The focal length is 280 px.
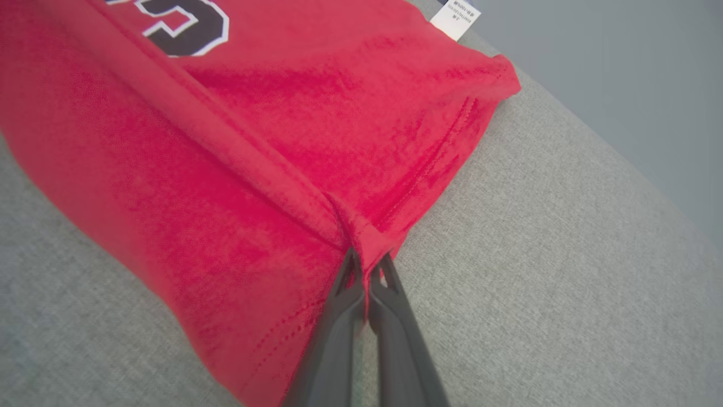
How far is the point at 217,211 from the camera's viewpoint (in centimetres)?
11.1

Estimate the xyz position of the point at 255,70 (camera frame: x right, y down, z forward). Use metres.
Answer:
(-0.050, -0.073, 0.130)

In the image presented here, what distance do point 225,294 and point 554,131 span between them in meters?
0.240

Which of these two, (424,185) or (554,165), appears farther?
(554,165)

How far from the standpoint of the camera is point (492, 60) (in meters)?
0.181

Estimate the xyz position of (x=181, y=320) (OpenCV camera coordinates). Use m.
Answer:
(-0.065, 0.035, 0.100)

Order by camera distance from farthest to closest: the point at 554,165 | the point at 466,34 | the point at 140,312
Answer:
the point at 466,34, the point at 554,165, the point at 140,312

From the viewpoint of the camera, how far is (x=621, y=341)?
0.155m

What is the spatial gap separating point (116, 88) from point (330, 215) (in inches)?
4.07

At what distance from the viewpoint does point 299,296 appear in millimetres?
109

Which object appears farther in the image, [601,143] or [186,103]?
[601,143]

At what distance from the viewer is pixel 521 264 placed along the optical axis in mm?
150

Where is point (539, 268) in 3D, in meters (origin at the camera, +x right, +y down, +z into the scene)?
(0.099, 0.024, 0.153)

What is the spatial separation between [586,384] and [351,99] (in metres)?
0.193

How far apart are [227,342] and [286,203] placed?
5.6 cm

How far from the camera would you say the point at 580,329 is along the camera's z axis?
148mm

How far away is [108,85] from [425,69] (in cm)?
15.9

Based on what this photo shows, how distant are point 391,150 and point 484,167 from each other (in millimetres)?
64

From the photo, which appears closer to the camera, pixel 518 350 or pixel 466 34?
pixel 518 350

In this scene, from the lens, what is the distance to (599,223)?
182 mm

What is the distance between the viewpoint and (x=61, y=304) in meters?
0.095

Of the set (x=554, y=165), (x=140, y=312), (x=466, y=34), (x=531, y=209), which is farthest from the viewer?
(x=466, y=34)

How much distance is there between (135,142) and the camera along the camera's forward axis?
0.110 meters
